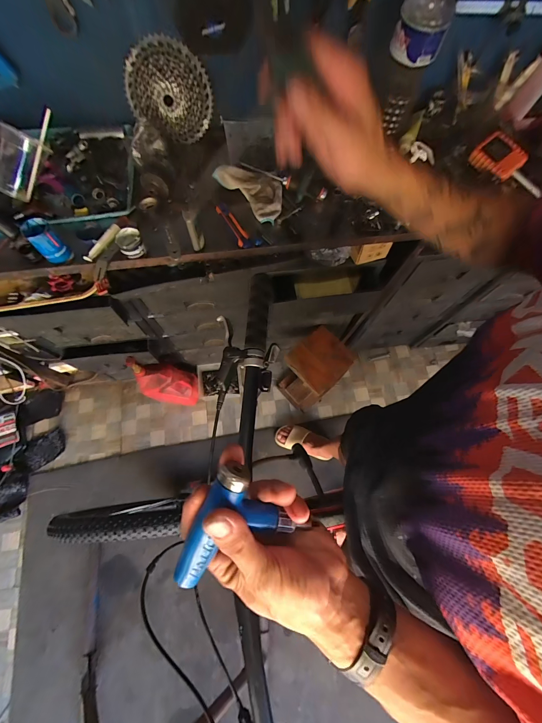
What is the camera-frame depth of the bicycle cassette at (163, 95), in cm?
67.1
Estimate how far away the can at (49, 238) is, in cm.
61.5
